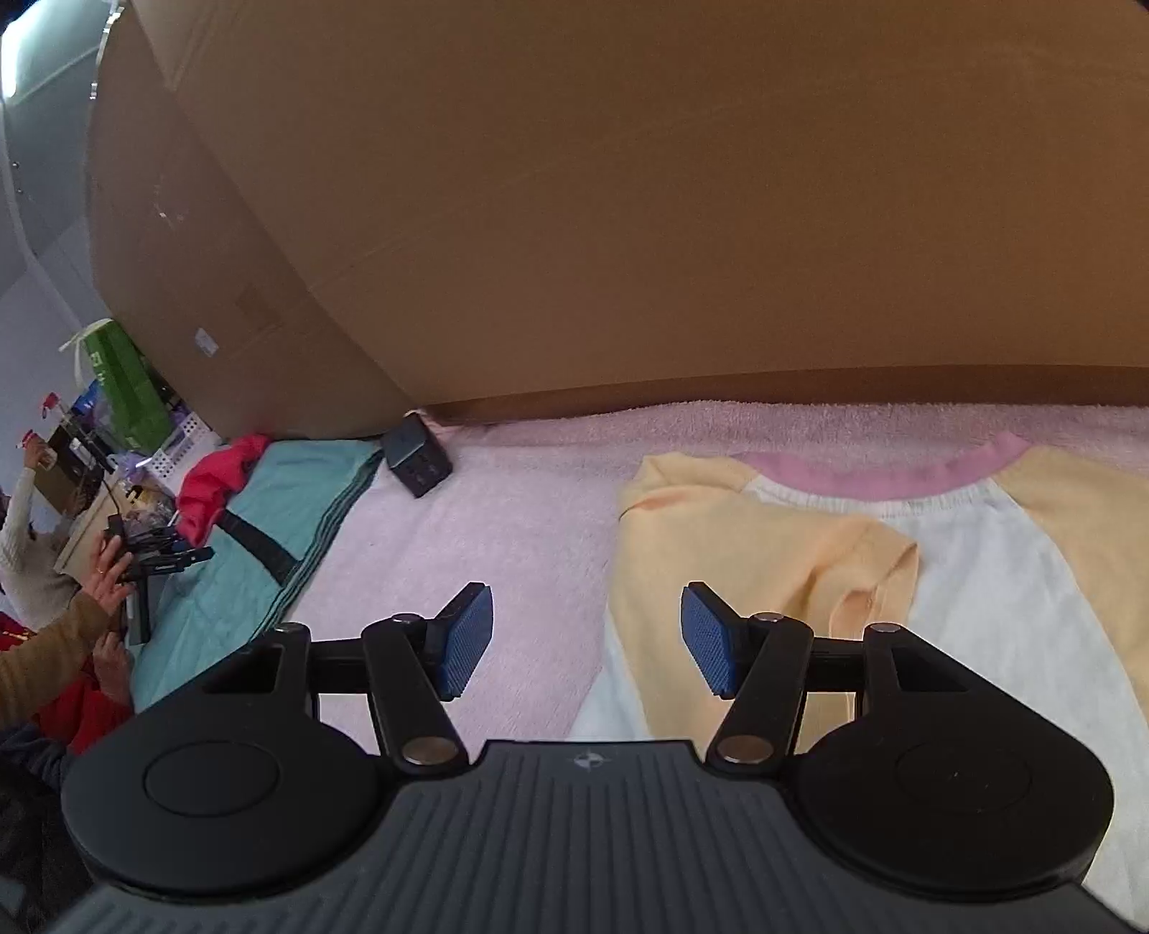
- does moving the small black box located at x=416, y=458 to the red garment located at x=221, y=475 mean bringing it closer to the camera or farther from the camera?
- farther
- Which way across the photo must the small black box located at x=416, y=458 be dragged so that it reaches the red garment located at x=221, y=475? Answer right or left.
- left
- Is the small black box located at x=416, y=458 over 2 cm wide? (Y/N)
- Y
